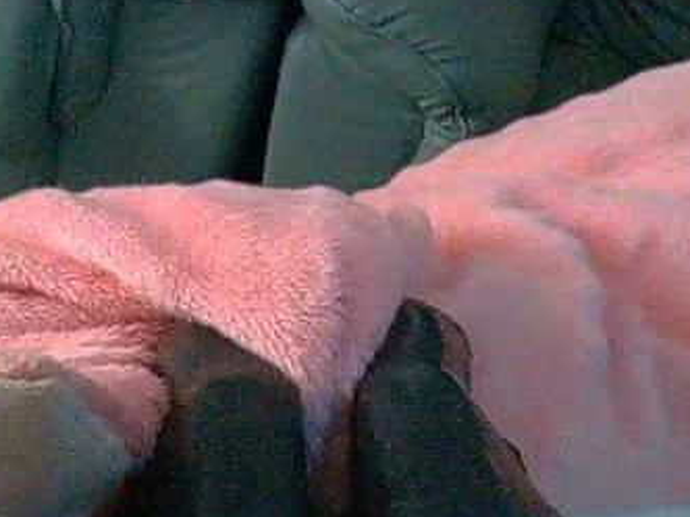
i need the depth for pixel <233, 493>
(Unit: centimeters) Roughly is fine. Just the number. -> 6
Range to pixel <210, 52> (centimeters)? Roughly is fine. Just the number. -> 81
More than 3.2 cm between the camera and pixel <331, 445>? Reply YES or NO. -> YES
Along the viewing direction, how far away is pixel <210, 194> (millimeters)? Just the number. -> 111
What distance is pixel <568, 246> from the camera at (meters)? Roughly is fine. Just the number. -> 0.13
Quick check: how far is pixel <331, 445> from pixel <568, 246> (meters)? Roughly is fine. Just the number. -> 0.06
